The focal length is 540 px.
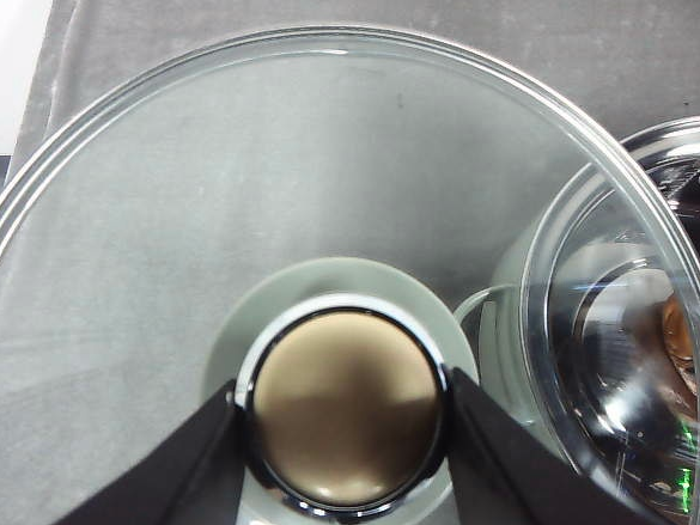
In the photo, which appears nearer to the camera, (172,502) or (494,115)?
(172,502)

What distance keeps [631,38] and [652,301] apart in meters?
0.254

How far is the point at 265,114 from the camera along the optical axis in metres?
0.497

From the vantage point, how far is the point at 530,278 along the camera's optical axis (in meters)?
0.284

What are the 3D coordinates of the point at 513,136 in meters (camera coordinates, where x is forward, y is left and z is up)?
(0.466, -0.141, 0.108)

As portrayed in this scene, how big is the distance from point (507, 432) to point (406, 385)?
0.071 feet

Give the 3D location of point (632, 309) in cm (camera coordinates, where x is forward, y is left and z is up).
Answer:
(37.2, -19.3, -3.2)

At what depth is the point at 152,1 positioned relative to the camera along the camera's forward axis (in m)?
0.551

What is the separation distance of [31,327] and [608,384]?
44.3 centimetres

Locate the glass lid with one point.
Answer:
(256, 211)

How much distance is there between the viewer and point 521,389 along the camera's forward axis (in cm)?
27.5

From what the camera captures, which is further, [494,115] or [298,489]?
[494,115]

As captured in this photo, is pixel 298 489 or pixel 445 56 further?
pixel 445 56

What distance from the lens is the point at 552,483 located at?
79 millimetres

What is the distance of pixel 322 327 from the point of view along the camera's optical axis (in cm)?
11.1

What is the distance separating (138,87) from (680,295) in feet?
0.603

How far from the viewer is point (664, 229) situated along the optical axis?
177 millimetres

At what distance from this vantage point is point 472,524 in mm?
95
